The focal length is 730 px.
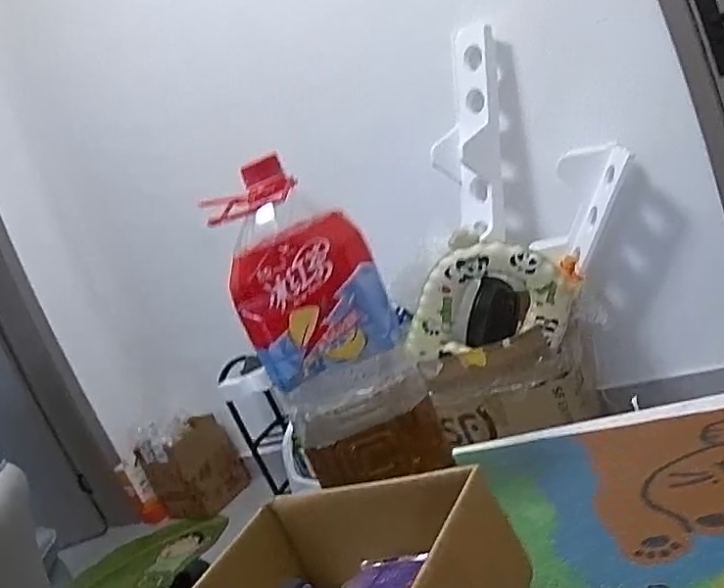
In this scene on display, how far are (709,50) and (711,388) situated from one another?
949mm

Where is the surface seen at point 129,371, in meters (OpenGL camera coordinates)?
(-0.944, -0.286, -2.857)

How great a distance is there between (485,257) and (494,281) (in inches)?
4.05

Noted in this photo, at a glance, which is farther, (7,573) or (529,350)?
(529,350)

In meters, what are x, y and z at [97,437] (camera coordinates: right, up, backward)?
(-1.104, -0.549, -2.850)

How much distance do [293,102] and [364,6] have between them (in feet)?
1.199

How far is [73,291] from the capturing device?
9.274 ft

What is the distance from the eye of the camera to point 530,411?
1.808m

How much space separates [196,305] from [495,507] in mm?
2314

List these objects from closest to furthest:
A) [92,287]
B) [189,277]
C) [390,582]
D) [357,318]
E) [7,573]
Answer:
1. [390,582]
2. [357,318]
3. [7,573]
4. [189,277]
5. [92,287]

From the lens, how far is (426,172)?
81.21 inches

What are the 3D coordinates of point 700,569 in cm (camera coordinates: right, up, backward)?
(18.9, -15.2, -35.8)

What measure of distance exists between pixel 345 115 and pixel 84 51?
106.8 centimetres

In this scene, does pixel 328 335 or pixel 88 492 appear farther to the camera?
pixel 88 492

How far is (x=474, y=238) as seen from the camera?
173.0cm

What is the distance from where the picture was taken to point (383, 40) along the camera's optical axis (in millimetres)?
1985

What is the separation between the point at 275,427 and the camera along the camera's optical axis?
254.6 cm

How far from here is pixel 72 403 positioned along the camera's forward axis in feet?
9.168

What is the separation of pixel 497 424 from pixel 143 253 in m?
1.464

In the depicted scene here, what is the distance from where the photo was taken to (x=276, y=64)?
2.139 m

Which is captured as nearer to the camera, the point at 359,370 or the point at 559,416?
the point at 359,370

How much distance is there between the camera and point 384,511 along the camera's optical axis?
411 millimetres

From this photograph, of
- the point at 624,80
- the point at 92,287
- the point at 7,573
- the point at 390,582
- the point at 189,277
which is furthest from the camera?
the point at 92,287
